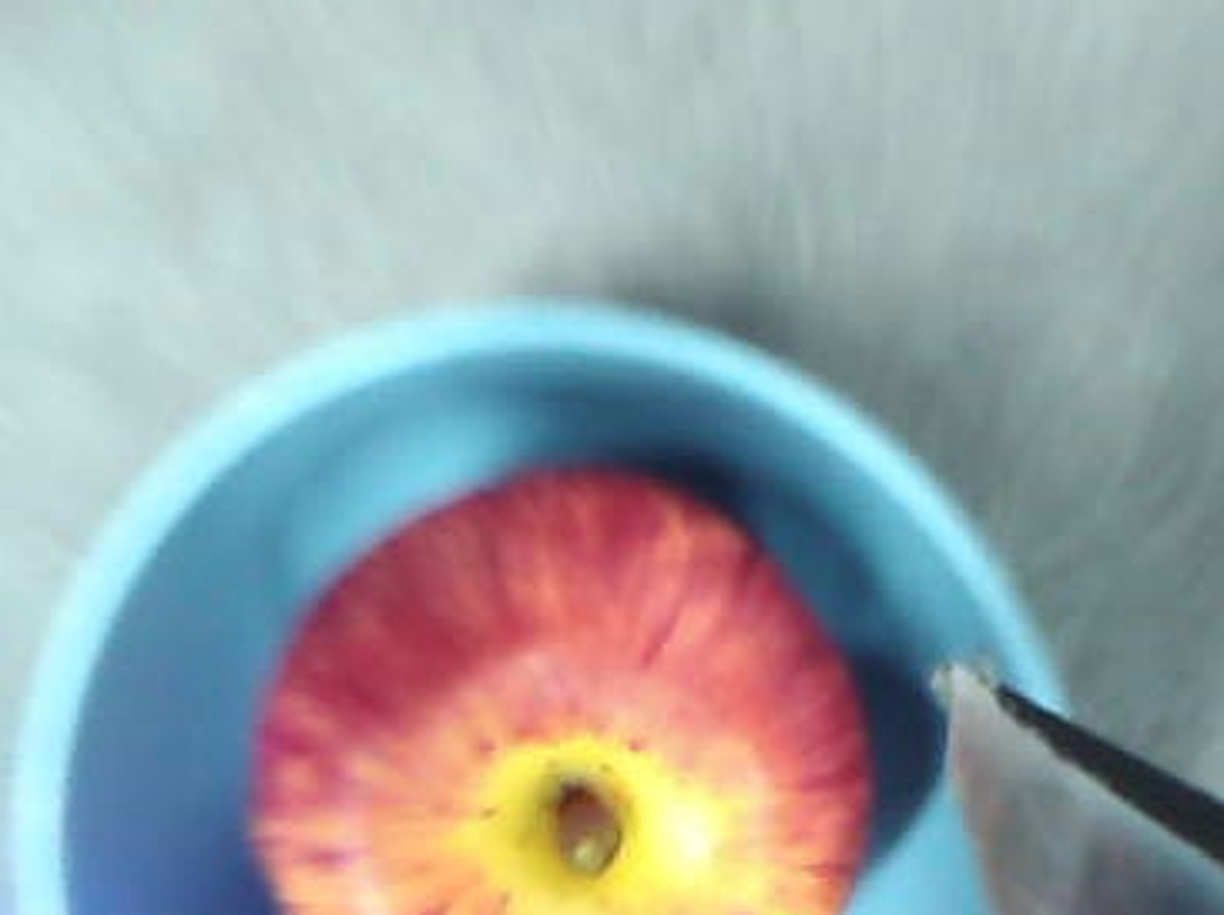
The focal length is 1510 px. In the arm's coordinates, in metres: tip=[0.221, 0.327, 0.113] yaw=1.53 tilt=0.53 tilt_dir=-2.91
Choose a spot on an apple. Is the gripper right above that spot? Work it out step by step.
Apple: pixel (565, 785)
Where the gripper would land: (518, 748)
Gap right in the image ≈ 0.004 m
Gap up in the image ≈ -0.005 m
Image right, in the arm's axes = (cos(yaw), sin(yaw)) = (cos(1.53), sin(1.53)) = (0.041, 0.999)
Image up, in the arm's axes = (-sin(yaw), cos(yaw)) = (-0.999, 0.041)
Move = gap right * image right + gap up * image up = 0.004 * (0.041, 0.999) + (-0.005) * (-0.999, 0.041) = (0.005, 0.004) m
Goal = tip + move = (0.221, 0.327) + (0.005, 0.004) = (0.226, 0.331) m
Length of the move = sqrt(0.005^2 + 0.004^2) = 0.006 m
Lined up (within 0.02 m)? 0.006 < 0.02, so yes
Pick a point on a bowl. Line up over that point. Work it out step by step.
Bowl: pixel (159, 765)
Where the gripper would land: (518, 748)
Gap right in the image ≈ -0.052 m
Gap up in the image ≈ -0.006 m
Image right, in the arm's axes = (cos(yaw), sin(yaw)) = (cos(1.53), sin(1.53)) = (0.041, 0.999)
Image up, in the arm's axes = (-sin(yaw), cos(yaw)) = (-0.999, 0.041)
Move = gap right * image right + gap up * image up = -0.052 * (0.041, 0.999) + (-0.006) * (-0.999, 0.041) = (0.004, -0.052) m
Goal = tip + move = (0.221, 0.327) + (0.004, -0.052) = (0.225, 0.275) m
Length of the move = sqrt(0.004^2 + (-0.052)^2) = 0.052 m
Lined up to begin with (within 0.02 m)? 0.052 >= 0.02, so no
